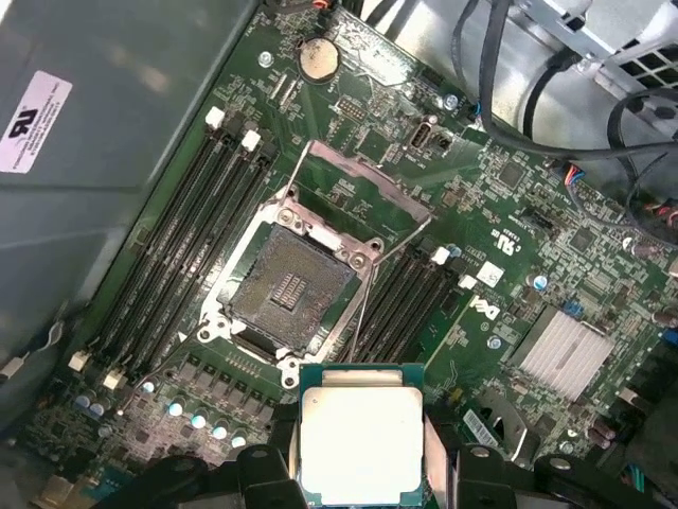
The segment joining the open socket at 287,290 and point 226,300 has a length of 4 cm.
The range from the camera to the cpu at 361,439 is 14 cm.
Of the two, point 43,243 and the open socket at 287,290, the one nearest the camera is point 43,243.
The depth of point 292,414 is 14 cm.
